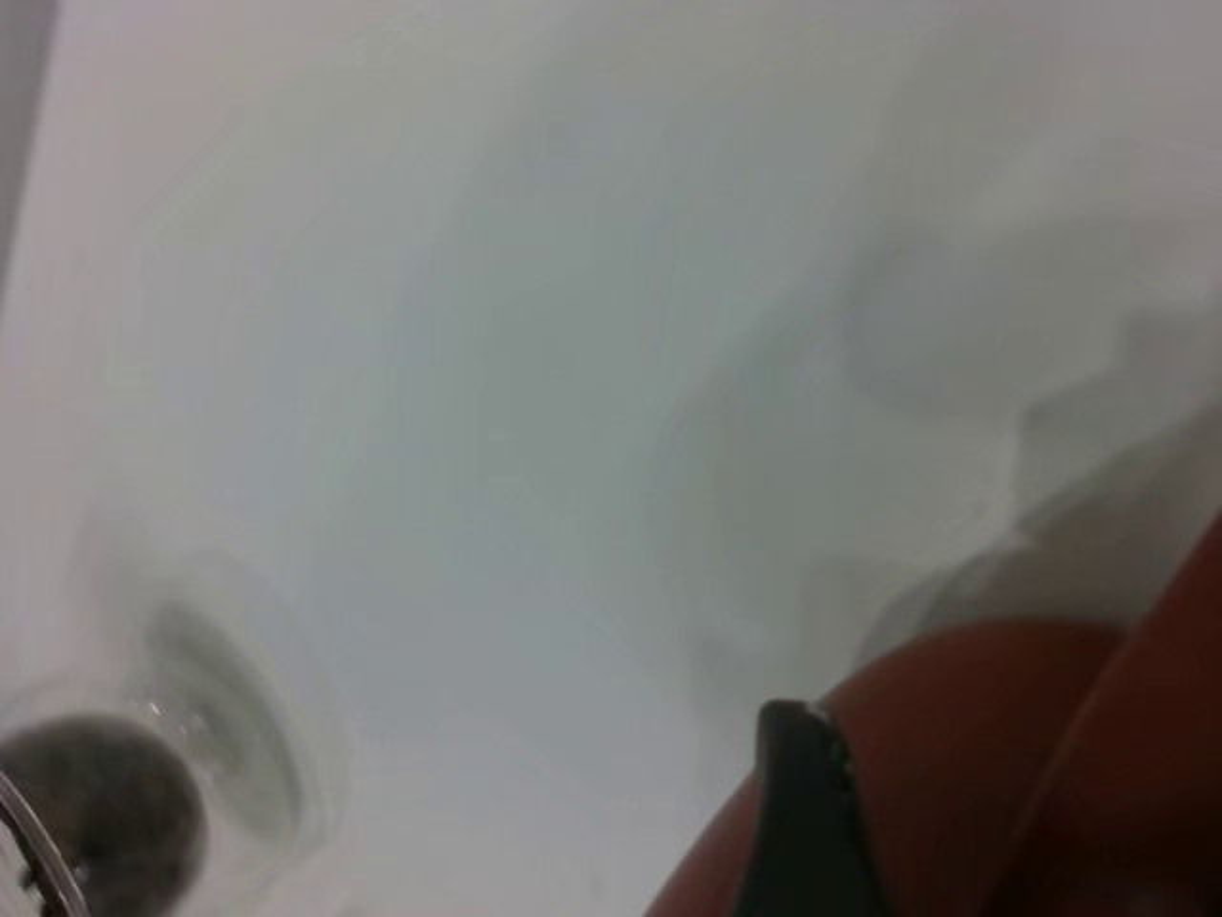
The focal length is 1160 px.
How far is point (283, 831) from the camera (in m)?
0.364
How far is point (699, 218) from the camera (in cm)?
17.8
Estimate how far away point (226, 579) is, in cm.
32.3
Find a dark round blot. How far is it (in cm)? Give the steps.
Position in the image: (111, 793)
Edge pixels: (58, 844), (184, 764)
Span in the image = √((184 − 58)² + (844 − 764)²) = 149 px
Actual span ≈ 4.4 cm
Distance = focal length × actual span / span in the image = 1160 × 4.4 / 149 = 34.3 cm
